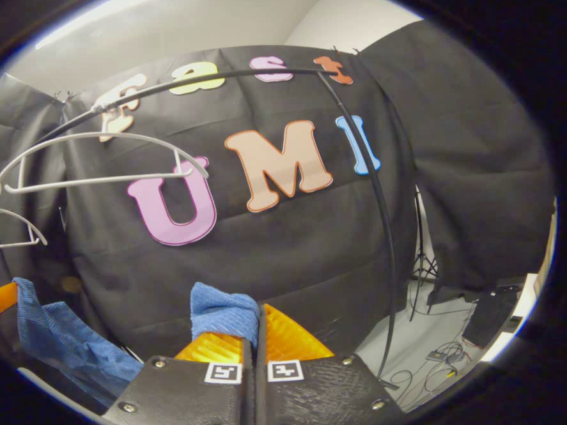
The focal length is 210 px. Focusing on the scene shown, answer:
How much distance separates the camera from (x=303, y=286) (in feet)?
2.261

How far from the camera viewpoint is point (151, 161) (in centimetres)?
57.7

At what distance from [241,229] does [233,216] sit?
0.054 metres

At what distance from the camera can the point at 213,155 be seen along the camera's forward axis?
0.626 metres

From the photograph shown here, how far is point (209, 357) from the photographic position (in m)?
0.067

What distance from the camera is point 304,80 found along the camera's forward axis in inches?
30.61

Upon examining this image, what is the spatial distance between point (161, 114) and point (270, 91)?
452mm

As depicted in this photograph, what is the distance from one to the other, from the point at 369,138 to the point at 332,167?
0.298m

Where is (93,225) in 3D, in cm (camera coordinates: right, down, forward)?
(-61.5, 4.0, 45.2)

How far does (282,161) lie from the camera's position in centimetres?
69.1

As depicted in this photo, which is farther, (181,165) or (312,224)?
(312,224)

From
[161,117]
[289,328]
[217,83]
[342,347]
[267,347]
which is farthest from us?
[342,347]

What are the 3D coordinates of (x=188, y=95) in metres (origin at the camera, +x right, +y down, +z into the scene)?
(-0.353, -0.541, 0.624)

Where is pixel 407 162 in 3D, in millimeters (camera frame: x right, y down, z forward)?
(673, -306, 918)

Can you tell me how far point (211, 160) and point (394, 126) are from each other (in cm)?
96.1

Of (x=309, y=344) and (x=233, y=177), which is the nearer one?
(x=309, y=344)

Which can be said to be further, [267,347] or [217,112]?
[217,112]

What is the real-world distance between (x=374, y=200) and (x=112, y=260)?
104.6 cm

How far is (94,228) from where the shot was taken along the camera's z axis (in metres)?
0.452

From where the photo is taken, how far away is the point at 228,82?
675 mm

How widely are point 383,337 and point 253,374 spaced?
55.01 inches

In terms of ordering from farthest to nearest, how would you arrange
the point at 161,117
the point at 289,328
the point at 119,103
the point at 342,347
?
the point at 342,347 > the point at 161,117 > the point at 119,103 > the point at 289,328

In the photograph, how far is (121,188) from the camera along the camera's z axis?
525 mm
